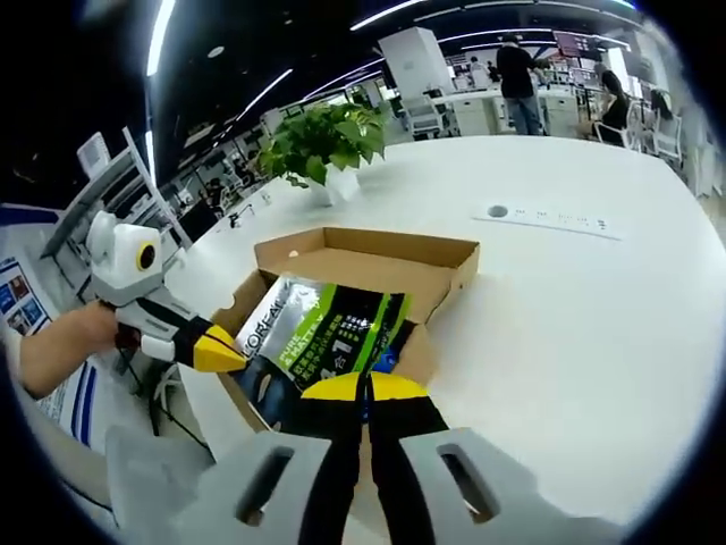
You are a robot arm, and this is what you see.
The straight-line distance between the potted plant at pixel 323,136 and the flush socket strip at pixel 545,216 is 0.523 metres.
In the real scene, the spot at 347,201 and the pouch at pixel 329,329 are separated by 0.563 metres, point to point.
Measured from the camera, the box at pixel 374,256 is 0.387 metres away.
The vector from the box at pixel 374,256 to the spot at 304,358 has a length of 0.249 metres.
